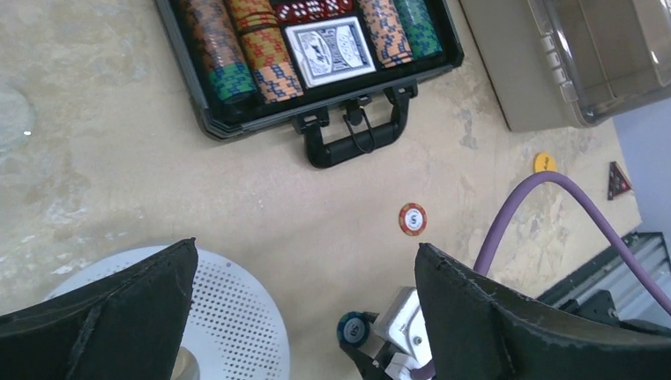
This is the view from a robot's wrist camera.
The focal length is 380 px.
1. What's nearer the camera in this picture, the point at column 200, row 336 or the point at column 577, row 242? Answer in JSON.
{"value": "point at column 200, row 336"}
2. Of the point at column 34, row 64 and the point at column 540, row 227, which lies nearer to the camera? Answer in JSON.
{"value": "point at column 34, row 64"}
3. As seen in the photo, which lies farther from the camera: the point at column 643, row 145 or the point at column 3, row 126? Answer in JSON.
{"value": "point at column 643, row 145"}
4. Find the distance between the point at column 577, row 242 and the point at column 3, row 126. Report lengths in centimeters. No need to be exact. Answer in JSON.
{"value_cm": 73}
